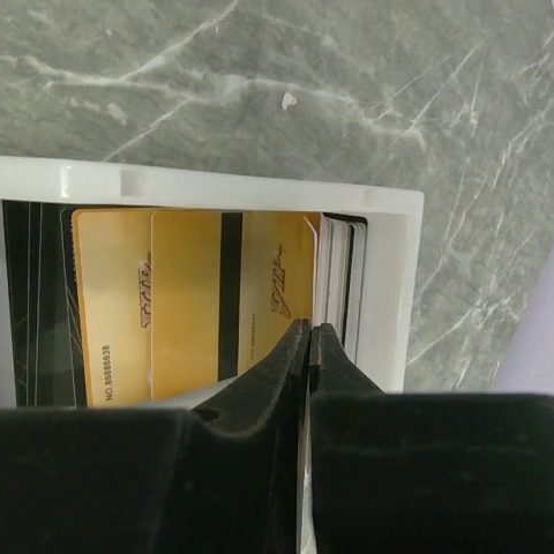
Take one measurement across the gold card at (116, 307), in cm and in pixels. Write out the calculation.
True size ≈ 2.7 cm
Endpoints: (80, 307), (149, 307)
Apparent size = 149 - 80 = 69 px
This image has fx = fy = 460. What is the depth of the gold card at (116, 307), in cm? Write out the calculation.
Distance from the camera = focal length × true size / apparent size = 460 × 2.7 / 69 = 18.0 cm
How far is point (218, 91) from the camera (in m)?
0.210
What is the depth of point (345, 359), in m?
0.106
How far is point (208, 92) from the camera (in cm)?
20.7
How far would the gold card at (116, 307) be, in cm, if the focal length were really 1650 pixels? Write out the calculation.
Distance from the camera = focal length × true size / apparent size = 1650 × 2.7 / 69 = 64.6 cm
